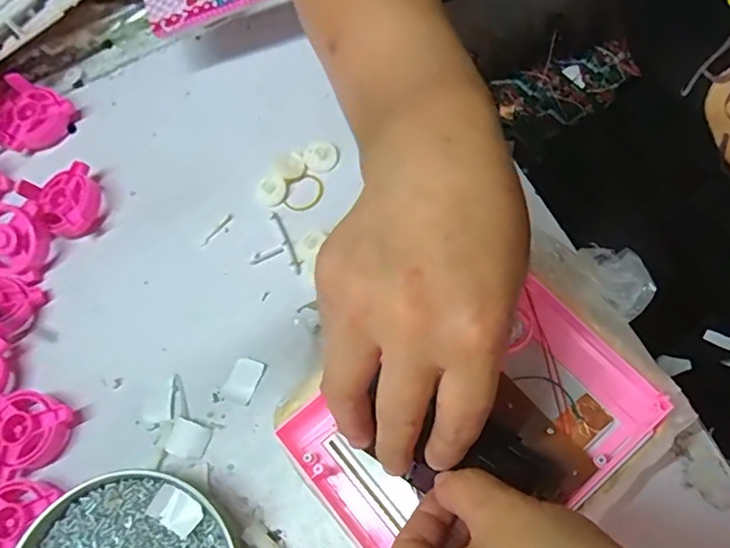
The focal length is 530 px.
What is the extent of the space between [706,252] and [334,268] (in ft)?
1.07

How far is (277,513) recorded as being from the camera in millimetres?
313

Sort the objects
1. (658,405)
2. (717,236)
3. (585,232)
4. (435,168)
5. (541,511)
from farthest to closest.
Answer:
(585,232), (717,236), (658,405), (435,168), (541,511)

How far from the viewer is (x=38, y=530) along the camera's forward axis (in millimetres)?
325

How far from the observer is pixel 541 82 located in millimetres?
815

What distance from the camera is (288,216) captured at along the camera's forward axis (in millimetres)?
396

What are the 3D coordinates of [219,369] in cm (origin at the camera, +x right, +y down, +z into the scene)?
(-9.2, 6.3, 36.0)

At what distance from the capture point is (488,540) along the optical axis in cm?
16.3

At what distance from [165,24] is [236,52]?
5.5cm

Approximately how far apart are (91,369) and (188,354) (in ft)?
0.22

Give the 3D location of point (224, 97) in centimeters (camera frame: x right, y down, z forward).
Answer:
(-10.3, -13.3, 46.0)

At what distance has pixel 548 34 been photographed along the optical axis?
87.6 cm

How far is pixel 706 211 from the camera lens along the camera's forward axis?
0.39 m

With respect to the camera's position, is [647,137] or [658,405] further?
[647,137]

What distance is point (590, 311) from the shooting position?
0.28m

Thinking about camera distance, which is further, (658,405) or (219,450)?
(219,450)

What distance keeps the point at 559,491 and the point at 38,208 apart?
399 mm

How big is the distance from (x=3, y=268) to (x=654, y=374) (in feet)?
1.42

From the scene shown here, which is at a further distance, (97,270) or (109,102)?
(109,102)

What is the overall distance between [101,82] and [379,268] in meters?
0.40

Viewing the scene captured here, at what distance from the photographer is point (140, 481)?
32.2 centimetres

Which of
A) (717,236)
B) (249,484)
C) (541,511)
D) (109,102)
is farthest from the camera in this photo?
(109,102)

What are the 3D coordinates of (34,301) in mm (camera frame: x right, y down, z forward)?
(-224, 23, 414)
